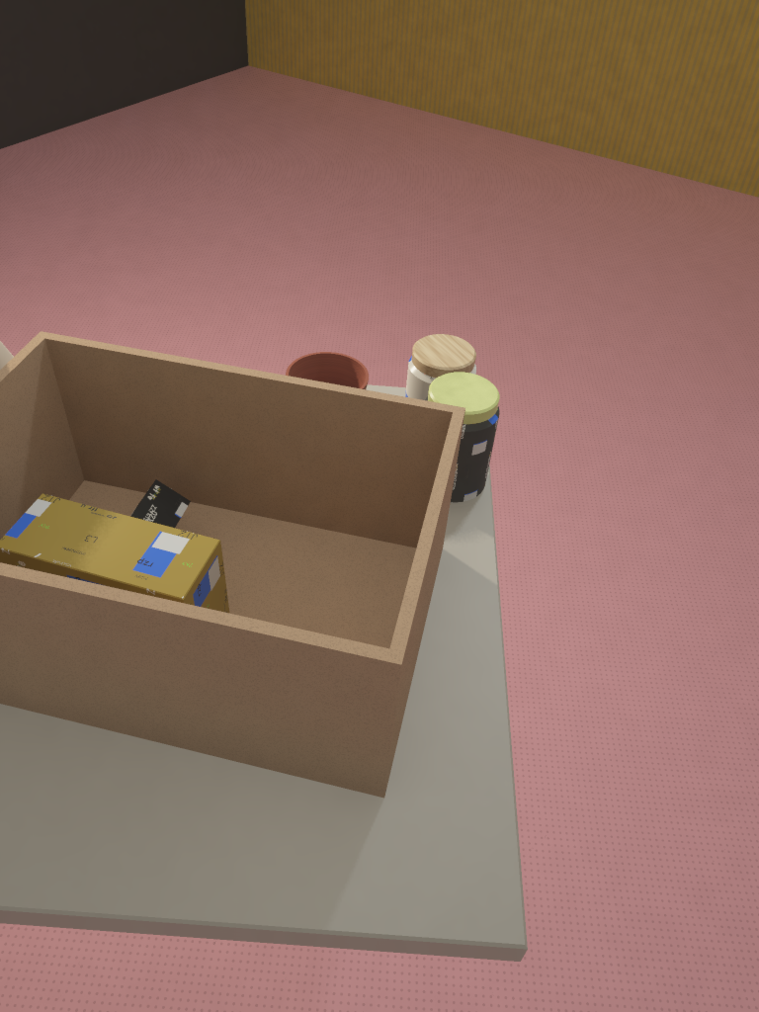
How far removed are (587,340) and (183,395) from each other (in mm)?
2078

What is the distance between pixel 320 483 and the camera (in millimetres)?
725

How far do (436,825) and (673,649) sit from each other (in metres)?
1.24

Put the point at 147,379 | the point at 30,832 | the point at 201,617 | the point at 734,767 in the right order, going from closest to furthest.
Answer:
the point at 201,617
the point at 30,832
the point at 147,379
the point at 734,767

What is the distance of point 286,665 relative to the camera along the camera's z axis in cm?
48.5

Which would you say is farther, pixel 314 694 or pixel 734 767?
pixel 734 767

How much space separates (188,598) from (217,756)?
0.405ft

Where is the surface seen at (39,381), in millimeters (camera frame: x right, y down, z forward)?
(-299, -109, 685)

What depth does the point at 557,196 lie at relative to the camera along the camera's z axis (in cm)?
337.3

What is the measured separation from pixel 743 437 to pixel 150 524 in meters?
2.01

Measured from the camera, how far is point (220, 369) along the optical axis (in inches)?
26.07

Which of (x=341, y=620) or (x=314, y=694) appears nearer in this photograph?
(x=314, y=694)

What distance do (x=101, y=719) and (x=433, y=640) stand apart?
0.906 ft

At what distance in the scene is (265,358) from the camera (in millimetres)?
2360

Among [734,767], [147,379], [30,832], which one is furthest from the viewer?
[734,767]

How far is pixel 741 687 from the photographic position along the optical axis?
1.60m

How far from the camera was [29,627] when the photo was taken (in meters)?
0.52

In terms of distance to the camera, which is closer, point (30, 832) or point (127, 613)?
point (127, 613)

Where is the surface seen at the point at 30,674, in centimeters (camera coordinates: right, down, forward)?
(-25.5, 12.3, 56.9)

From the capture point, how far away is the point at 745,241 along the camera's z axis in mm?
3145

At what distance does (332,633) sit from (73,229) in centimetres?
272.5

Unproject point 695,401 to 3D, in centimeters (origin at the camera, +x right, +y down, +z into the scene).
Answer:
(93.8, -31.0, 232.0)

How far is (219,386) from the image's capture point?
0.67 metres
